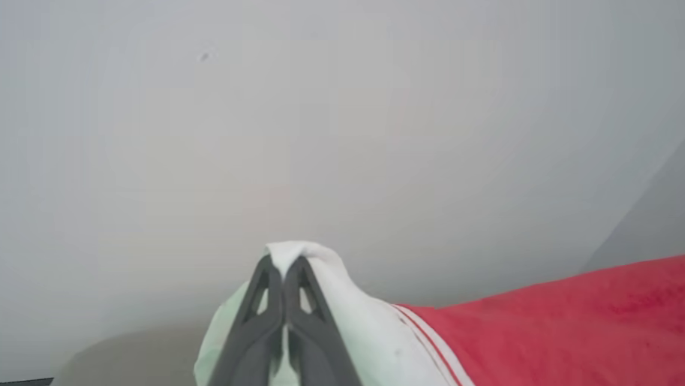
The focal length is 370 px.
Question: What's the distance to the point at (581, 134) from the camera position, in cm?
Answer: Approx. 54.7 cm.

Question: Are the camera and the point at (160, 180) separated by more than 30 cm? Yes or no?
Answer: Yes.

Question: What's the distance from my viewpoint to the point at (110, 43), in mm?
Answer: Approx. 338 mm.

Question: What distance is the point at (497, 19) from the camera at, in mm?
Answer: Approx. 417 mm.

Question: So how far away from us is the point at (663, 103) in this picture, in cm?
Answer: Approx. 54.1 cm.

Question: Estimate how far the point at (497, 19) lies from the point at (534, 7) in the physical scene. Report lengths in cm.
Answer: Approx. 4.1 cm.

